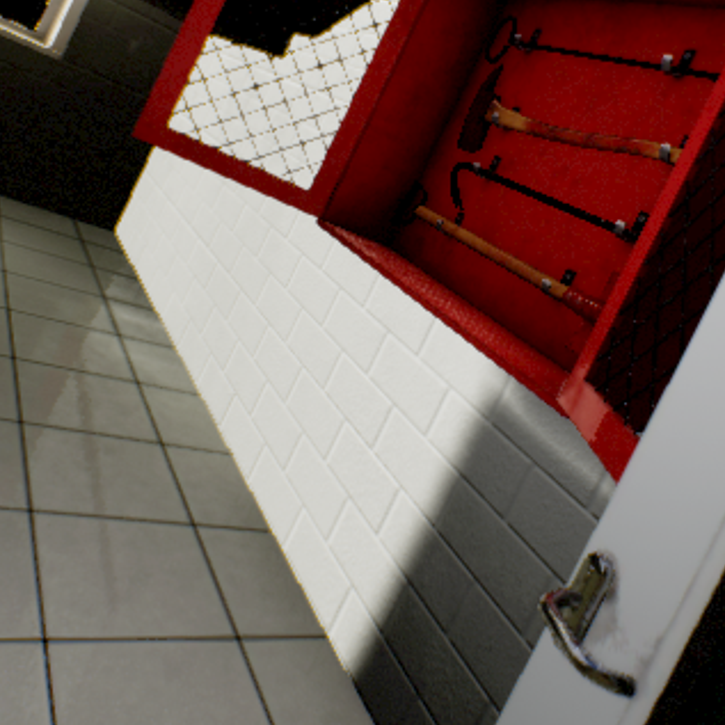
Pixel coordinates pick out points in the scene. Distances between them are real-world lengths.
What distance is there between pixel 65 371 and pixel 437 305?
1.94 meters

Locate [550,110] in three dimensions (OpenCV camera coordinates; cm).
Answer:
(57, -76, 207)

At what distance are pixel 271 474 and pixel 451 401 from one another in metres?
0.99

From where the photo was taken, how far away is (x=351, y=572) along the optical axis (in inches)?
94.3

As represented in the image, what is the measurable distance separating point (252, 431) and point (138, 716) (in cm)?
133

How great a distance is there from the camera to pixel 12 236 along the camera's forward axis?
4.47 meters

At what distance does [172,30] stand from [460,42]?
11.2 ft

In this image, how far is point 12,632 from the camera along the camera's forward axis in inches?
77.0

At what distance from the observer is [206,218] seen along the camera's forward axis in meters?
4.15

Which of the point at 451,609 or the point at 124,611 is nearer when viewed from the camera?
the point at 451,609

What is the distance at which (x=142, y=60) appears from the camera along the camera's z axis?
5054mm

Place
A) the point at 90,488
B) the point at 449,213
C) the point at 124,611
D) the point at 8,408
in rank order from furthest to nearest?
the point at 8,408, the point at 90,488, the point at 449,213, the point at 124,611

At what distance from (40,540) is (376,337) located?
1.12 meters

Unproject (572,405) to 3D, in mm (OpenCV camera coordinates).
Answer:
(395, 74, 1361)

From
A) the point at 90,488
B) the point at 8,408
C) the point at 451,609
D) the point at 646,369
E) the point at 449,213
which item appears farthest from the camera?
the point at 8,408

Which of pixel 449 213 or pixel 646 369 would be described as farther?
pixel 449 213

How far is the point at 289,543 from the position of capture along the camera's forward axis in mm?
2708

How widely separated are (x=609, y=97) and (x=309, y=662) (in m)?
1.80

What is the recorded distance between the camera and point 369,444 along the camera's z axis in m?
2.46

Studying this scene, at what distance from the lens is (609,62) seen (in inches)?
75.0

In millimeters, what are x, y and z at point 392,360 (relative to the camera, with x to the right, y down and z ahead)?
(109, -24, 2458)

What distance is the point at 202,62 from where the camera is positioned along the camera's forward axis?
5044 mm

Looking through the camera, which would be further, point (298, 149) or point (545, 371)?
point (298, 149)
